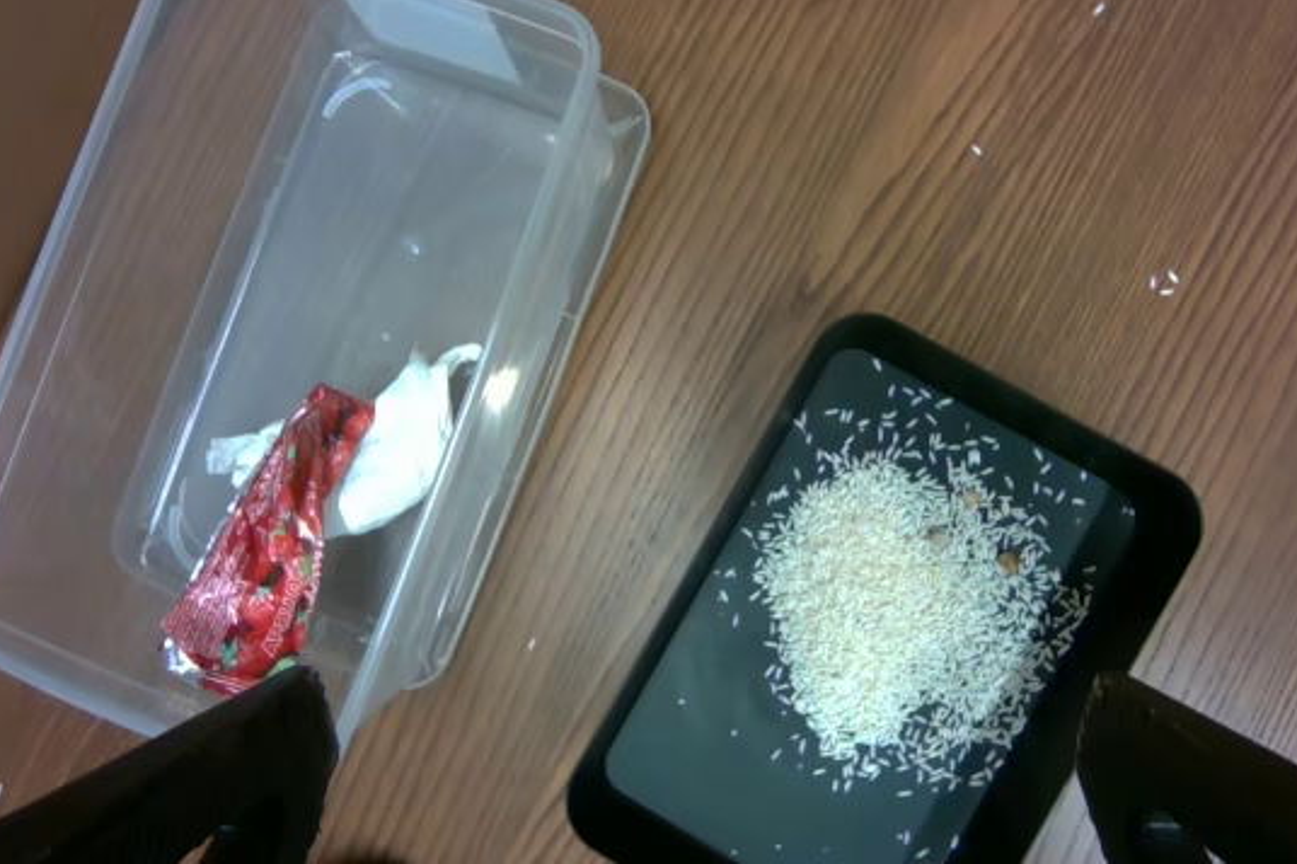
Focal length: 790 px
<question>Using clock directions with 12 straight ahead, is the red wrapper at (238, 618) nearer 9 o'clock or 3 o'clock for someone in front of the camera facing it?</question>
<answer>3 o'clock.</answer>
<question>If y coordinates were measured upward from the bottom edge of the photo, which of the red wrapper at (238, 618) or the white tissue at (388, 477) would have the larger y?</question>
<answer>The white tissue.</answer>
